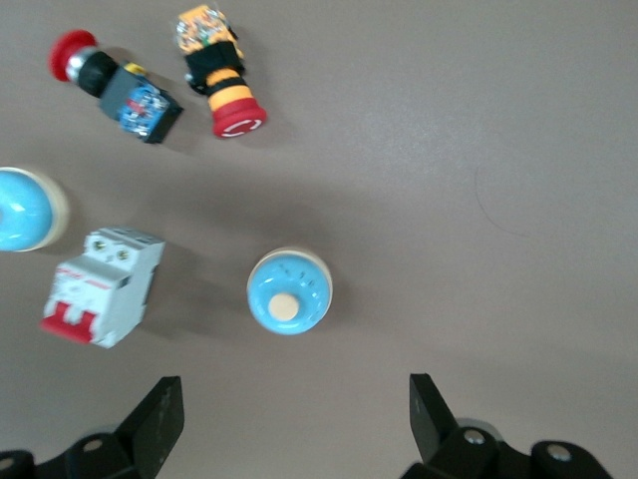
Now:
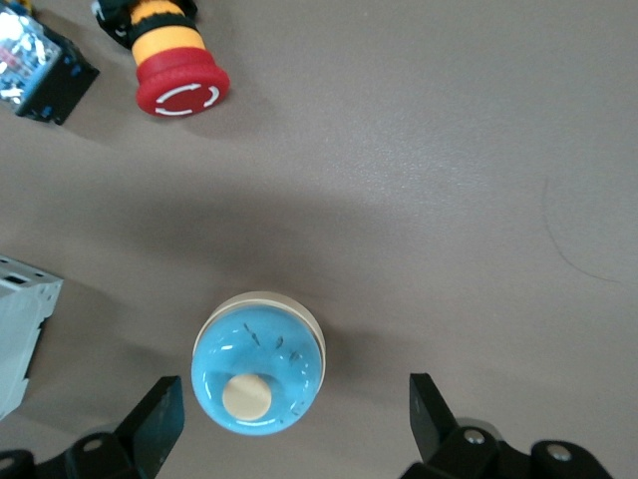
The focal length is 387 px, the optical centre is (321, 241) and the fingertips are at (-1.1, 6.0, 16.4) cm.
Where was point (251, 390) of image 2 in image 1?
[286, 303]
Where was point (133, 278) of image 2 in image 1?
[208, 240]
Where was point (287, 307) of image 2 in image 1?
[307, 256]
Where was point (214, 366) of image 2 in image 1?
[262, 291]
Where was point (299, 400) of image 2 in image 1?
[315, 311]
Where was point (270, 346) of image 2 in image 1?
[296, 277]
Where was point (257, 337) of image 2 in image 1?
[288, 272]
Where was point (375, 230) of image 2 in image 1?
[363, 205]
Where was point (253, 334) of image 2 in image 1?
[286, 270]
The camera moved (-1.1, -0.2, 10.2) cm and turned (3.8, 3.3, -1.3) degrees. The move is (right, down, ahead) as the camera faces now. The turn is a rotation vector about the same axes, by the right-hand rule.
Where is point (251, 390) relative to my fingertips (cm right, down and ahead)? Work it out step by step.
Same point in image 1: (286, 303)
Lens distortion: small
Without the rotation = (286, 303) rotated by (-3.8, -3.3, 1.3) degrees = (261, 329)
Parallax in y = 329 - 390 = -61 px
Pixels from centre = 329 - 241 = 88 px
Depth = (focal length · move down - pixels from centre · move ahead) / parallax = (387 · (-0.2) - 88 · 10.2) / (-61) = (-77.4 - 897.6) / (-61) = -975 / (-61) = 16.0 cm
Right of the camera = (x - centre x) · depth / focal length = (251 - 321) · 16.0 / 387 = -2.9 cm
Down from the camera = (y - centre y) · depth / focal length = (390 - 241) · 16.0 / 387 = 6.2 cm
From the fingertips = (right, down, depth) - fingertips = (-2.9, 6.2, 16.0) - (-1.1, 6.0, 16.4) = (-1.8, 0.2, -0.4) cm
Between the fingers? yes
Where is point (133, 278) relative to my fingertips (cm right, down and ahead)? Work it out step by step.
Same point in image 1: (208, 240)
Lens distortion: small
Without the rotation = (208, 240) rotated by (-3.8, -3.3, 1.3) degrees = (183, 263)
Parallax in x = 183 - 133 = 50 px
Pixels from centre = 183 - 321 = -138 px
Depth = (focal length · move right - pixels from centre · move ahead) / parallax = (387 · (-1.1) - (-138) · 10.2) / 50 = (-425.7 - (-1407.6)) / 50 = 981.9 / 50 = 19.6 cm
Right of the camera = (x - centre x) · depth / focal length = (133 - 321) · 19.6 / 387 = -9.5 cm
Down from the camera = (y - centre y) · depth / focal length = (278 - 241) · 19.6 / 387 = 1.9 cm
From the fingertips = (right, down, depth) - fingertips = (-9.5, 1.9, 19.6) - (-1.1, 6.0, 16.4) = (-8.4, -4.1, 3.2) cm
Between the fingers? no
